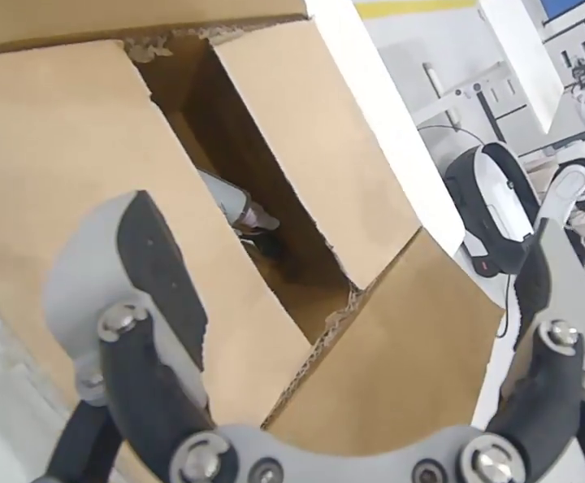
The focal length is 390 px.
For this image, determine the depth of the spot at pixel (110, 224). 9.6 cm
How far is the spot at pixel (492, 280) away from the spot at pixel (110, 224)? 250.9 cm
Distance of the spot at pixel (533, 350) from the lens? 7.8 cm
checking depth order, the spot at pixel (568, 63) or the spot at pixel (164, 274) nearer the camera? the spot at pixel (164, 274)
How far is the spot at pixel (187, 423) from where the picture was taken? 7.4 cm
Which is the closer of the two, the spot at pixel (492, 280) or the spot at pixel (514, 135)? the spot at pixel (492, 280)
